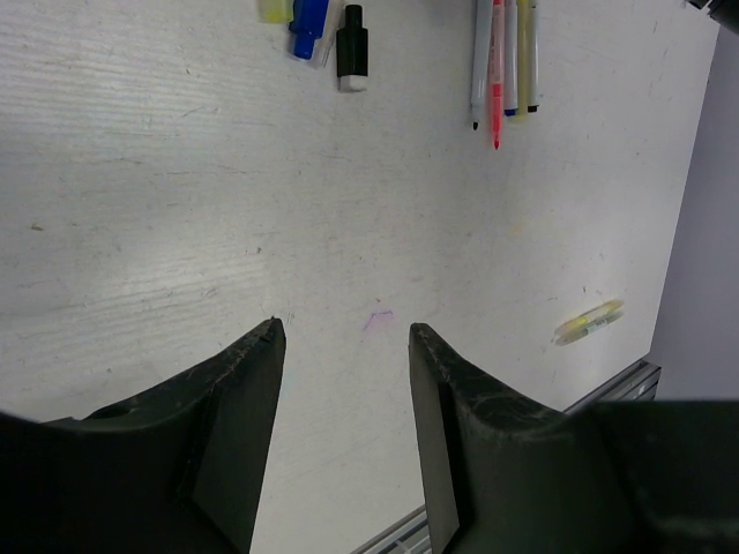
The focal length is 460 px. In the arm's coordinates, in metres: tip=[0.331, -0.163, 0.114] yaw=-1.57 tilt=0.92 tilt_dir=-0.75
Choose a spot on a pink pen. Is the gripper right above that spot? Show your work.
Pink pen: pixel (497, 91)
Where the gripper would land: (216, 275)
Error right in the picture ≈ 0.208 m
Error up in the picture ≈ 0.101 m
Picture right, in the arm's axes = (cos(yaw), sin(yaw)) = (cos(-1.57), sin(-1.57)) = (0.001, -1.000)
Picture up, in the arm's axes = (-sin(yaw), cos(yaw)) = (1.000, 0.001)
Move = error right · picture right + error up · picture up = 0.208 · (0.001, -1.000) + 0.101 · (1.000, 0.001) = (0.101, -0.208) m
Goal = tip + move = (0.331, -0.163) + (0.101, -0.208) = (0.432, -0.371) m
Distance to move = √(0.101² + (-0.208)²) = 0.231 m
Lined up (within 0.02 m)? 0.231 ≥ 0.02, so no
